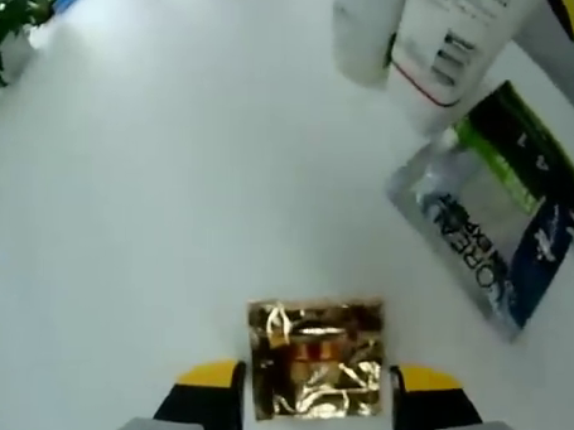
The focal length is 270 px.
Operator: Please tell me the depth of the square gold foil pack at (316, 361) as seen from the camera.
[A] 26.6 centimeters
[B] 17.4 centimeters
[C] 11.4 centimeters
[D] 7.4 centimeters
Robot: C
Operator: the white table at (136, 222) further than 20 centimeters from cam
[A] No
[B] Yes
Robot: A
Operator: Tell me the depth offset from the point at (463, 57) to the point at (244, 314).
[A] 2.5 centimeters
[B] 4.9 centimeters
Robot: B
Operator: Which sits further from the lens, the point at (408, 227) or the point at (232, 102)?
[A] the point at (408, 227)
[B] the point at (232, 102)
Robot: B
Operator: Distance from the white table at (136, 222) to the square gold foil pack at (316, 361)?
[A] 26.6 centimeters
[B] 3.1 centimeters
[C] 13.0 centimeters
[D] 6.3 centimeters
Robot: C
